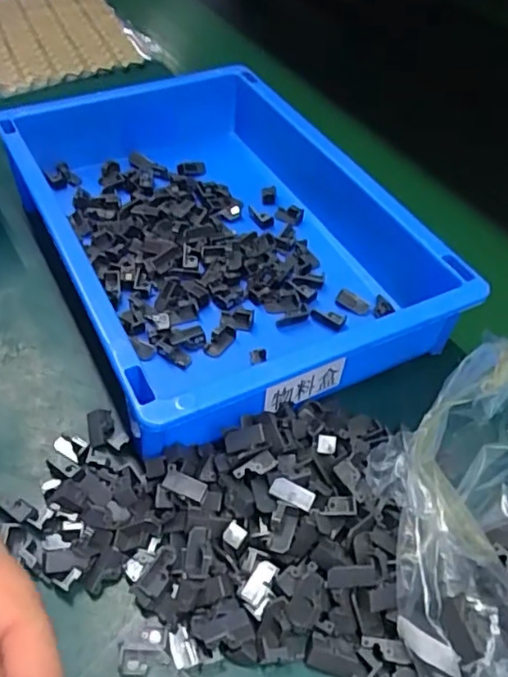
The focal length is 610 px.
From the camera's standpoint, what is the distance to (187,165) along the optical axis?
48.2 cm

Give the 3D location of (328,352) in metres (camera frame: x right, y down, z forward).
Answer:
(0.038, 0.007, 0.314)

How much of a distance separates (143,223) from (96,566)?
23.7cm

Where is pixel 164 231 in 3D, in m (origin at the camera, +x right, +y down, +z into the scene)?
(-0.064, -0.076, 0.437)

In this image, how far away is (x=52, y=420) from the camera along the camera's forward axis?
0.354 meters

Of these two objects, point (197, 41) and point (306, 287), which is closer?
point (306, 287)

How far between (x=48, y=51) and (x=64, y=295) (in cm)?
33.2

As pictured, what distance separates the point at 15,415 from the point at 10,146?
0.606 ft

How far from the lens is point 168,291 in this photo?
15.64 inches

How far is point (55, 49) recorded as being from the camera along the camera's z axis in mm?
618

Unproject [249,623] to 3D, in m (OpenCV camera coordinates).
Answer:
(-0.002, 0.127, 0.273)

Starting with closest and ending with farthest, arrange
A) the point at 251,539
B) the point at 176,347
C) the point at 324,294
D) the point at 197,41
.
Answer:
the point at 251,539, the point at 176,347, the point at 324,294, the point at 197,41

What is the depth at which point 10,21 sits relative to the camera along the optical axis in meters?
0.643

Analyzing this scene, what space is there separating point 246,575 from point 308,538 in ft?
0.113

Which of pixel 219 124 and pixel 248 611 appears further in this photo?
pixel 219 124

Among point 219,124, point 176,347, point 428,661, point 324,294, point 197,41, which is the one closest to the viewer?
point 428,661

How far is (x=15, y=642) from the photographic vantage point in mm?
166

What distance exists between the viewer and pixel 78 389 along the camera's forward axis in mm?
368

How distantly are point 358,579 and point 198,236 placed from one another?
0.253 m

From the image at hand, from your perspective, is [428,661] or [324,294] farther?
[324,294]

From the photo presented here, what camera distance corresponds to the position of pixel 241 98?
0.496 meters

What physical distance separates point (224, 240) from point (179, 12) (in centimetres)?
50.0

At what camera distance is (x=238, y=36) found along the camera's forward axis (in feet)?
2.376
